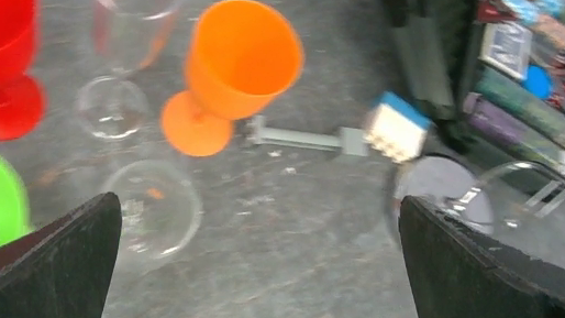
Operator: If a robot mixed up left and right and fetched what it thought was the left one of the blue-and-white block at column 398, row 124 and the orange plastic goblet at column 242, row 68 in this image, which would it bring, the orange plastic goblet or the blue-and-white block at column 398, row 124?
A) the orange plastic goblet
B) the blue-and-white block
Robot: B)
Operator: If you cropped inward from the right edge of this photo, which would be cut off first, the orange plastic goblet or the blue-and-white block at column 398, row 124?
A) the orange plastic goblet
B) the blue-and-white block
Robot: B)
